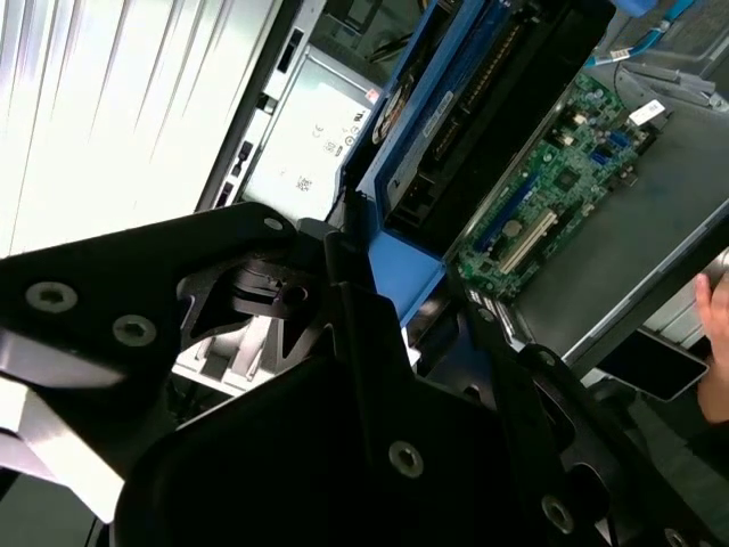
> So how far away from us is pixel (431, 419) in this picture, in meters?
0.075 m
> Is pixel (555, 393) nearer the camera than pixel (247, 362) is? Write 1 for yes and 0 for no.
1
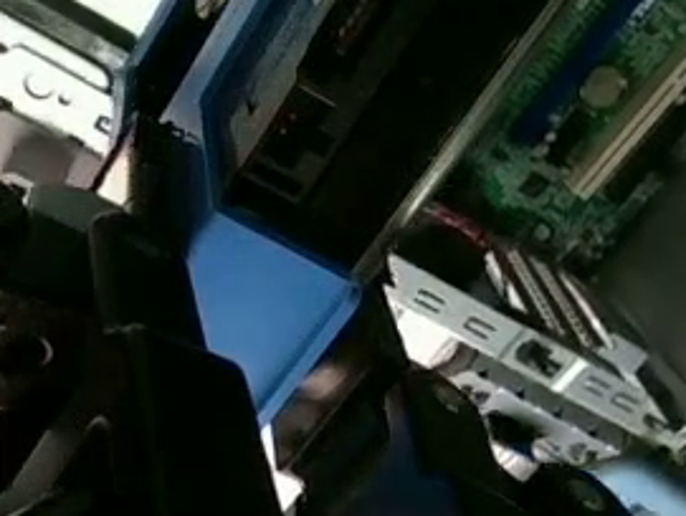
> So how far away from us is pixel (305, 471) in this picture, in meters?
0.134 m
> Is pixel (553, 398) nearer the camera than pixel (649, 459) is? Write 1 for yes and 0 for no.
1
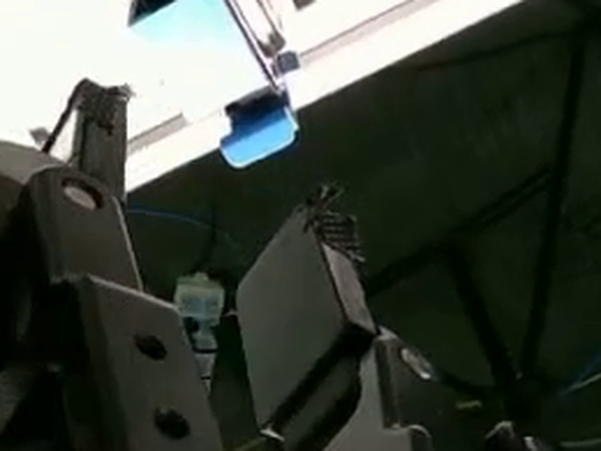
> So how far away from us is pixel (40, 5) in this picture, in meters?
0.344 m
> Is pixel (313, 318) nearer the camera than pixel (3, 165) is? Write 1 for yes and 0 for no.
0
